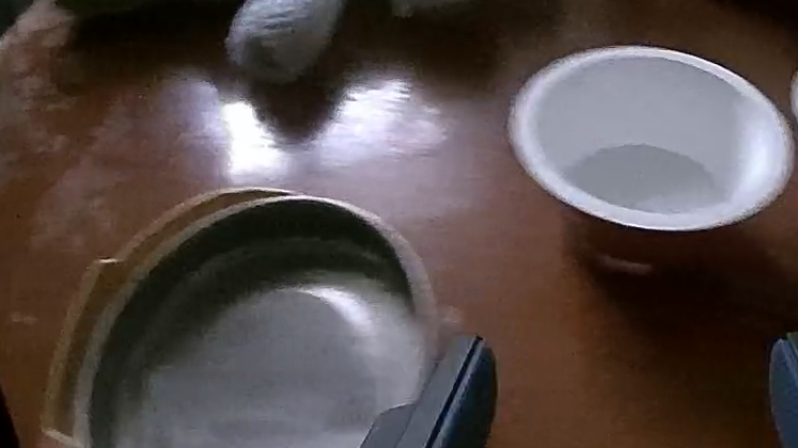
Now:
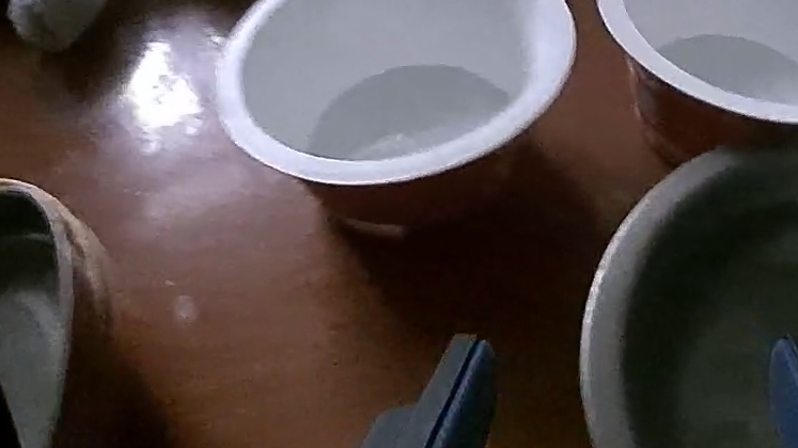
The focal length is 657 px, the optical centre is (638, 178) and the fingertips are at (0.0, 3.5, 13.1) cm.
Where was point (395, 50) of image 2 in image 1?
[631, 130]
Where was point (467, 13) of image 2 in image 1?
[695, 111]
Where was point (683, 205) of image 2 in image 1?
out of view
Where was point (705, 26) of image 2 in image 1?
out of view
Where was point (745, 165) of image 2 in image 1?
out of view
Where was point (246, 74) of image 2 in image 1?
[540, 131]
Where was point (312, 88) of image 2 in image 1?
[573, 149]
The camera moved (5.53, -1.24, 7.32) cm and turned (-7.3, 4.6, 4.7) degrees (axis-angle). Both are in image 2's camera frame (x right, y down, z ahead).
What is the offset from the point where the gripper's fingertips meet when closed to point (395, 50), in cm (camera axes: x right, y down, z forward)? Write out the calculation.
In image 1: (631, 130)
Lens distortion: too large to triangulate
Depth by eye ~ 23.1 cm
Right of the camera ~ -9.1 cm
Down from the camera ~ -4.8 cm
From the fingertips = (right, down, depth) - fingertips = (-9.1, -4.8, 23.1) - (0.0, 3.5, 13.1) = (-9.1, -8.3, 10.0) cm
If I closed now, would that point be between the fingertips? no
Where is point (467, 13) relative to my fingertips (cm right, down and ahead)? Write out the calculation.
In image 1: (695, 111)
Lens distortion: small
Corrected for the turn = (695, 111) rotated by (7.3, -4.6, -4.7) degrees = (634, 23)
Shift in x = 634 - 467 = 167 px
Pixels from centre = 634 - 638 = -4 px
Depth = (focal length * move right - pixels from centre * move ahead) / shift = (657 * 5.53 - (-4) * 7.32) / 167 = (3633.21 - (-29.28)) / 167 = 3662.49 / 167 = 21.9 cm
Right of the camera ~ -6.0 cm
Down from the camera ~ -5.8 cm
From the fingertips = (right, down, depth) - fingertips = (-6.0, -5.8, 21.9) - (0.0, 3.5, 13.1) = (-6.0, -9.3, 8.8) cm
If I closed now, would that point be between the fingertips? no
